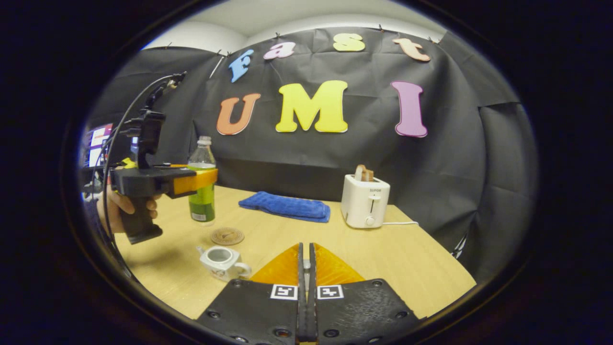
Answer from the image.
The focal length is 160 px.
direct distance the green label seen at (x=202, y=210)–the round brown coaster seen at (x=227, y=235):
15 cm
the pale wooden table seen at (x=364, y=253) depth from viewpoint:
31 cm
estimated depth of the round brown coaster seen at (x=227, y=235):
34 cm
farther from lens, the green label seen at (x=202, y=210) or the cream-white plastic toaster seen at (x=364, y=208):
the cream-white plastic toaster
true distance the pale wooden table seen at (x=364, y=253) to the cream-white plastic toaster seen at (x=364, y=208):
16 cm
